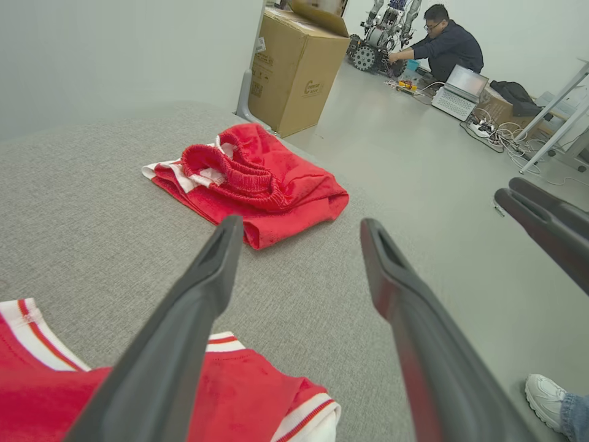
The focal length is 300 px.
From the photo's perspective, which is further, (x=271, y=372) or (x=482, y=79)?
(x=482, y=79)

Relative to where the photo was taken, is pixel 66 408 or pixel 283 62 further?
pixel 283 62

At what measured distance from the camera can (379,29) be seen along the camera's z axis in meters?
2.41

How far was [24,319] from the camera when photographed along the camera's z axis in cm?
15.6

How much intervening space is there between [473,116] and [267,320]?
2837 millimetres

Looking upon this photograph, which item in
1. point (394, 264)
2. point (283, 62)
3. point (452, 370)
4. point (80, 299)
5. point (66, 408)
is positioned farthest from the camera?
point (283, 62)

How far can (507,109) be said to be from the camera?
2.30 m

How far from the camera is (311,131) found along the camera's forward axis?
55.49 inches

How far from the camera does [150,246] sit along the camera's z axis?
21.8 centimetres

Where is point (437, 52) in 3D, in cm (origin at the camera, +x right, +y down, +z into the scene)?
(116.7, -137.1, 236.7)

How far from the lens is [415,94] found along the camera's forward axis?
2508 mm

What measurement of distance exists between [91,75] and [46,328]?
0.60 meters

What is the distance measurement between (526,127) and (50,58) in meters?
2.91

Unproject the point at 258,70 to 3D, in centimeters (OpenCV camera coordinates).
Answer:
(-12.1, -51.0, 99.7)

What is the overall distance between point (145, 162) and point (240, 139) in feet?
0.31

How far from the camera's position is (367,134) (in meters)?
1.61

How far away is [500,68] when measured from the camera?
2572 mm

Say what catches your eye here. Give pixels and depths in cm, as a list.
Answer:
- red shorts (267, 184): 26.3 cm
